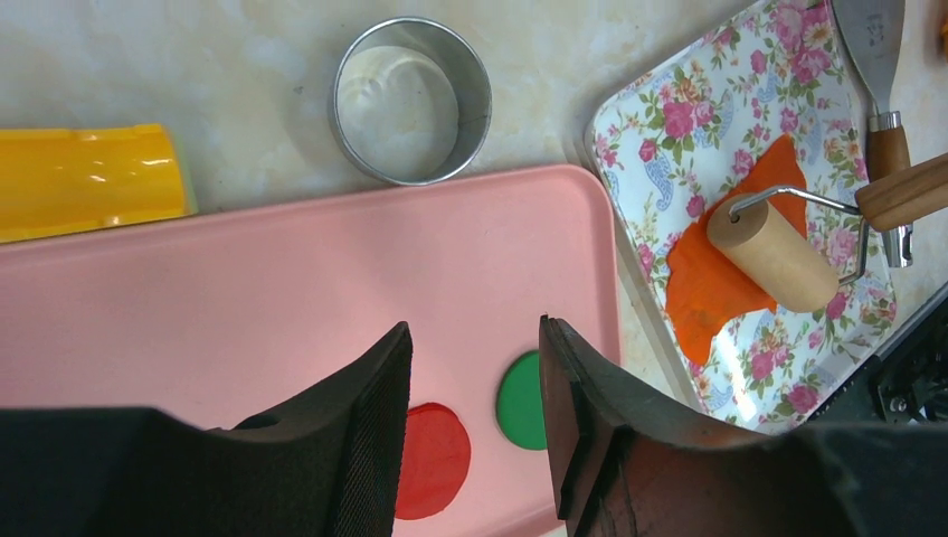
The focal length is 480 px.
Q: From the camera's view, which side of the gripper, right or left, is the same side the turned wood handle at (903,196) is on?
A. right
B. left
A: A. right
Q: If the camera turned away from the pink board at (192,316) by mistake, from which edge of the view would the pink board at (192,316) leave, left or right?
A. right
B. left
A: B. left
